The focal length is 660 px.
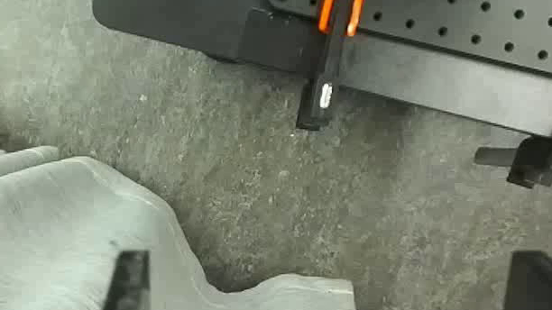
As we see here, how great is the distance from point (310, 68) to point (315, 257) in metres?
0.96

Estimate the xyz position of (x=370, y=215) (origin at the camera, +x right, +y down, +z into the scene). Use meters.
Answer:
(0.199, 0.132, 1.454)

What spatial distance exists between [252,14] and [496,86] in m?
0.20

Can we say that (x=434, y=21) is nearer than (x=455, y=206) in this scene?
Yes

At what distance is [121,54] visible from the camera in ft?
4.50

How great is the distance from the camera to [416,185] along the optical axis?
145.9 cm

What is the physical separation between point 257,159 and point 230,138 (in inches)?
2.93

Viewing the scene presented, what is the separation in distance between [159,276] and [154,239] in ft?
0.30

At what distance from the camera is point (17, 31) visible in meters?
1.34

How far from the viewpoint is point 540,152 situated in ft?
1.93

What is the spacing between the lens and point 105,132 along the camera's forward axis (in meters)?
1.38

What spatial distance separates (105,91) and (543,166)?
3.236 feet

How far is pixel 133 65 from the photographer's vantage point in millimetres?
1376

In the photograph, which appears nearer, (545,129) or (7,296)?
(545,129)

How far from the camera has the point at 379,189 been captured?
4.767 ft

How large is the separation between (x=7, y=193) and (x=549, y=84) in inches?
27.27

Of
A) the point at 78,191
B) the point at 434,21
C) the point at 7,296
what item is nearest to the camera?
the point at 434,21

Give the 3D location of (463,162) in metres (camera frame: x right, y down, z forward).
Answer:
(0.392, 0.018, 1.463)

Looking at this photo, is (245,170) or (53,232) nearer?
(53,232)

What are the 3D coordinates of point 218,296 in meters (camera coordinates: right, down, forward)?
(-0.118, 0.289, 1.336)

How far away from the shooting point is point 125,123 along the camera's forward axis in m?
1.39

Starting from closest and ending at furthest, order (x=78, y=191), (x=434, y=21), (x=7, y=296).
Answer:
(x=434, y=21)
(x=7, y=296)
(x=78, y=191)

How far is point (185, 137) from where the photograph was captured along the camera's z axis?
140.3 centimetres
